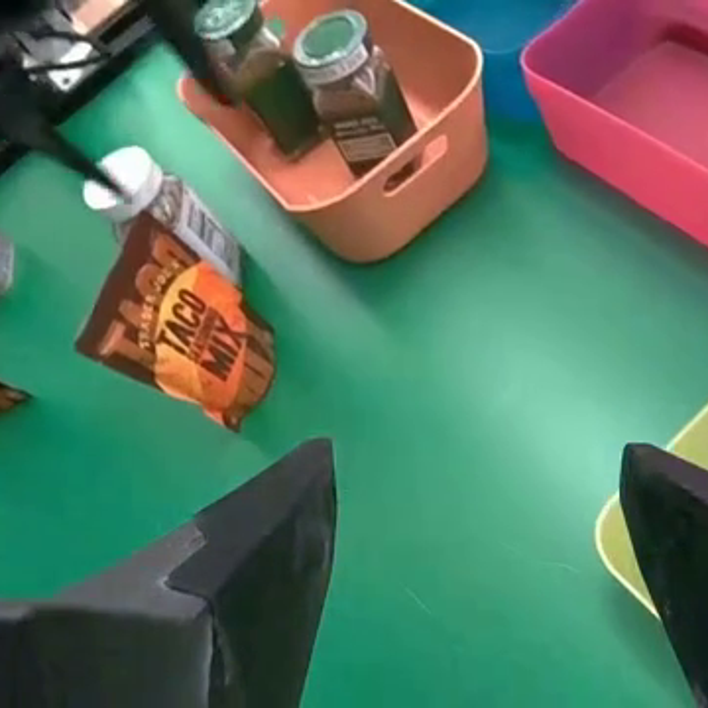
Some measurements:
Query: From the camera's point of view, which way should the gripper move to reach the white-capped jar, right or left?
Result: Left
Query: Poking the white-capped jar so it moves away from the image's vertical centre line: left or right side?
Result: Right
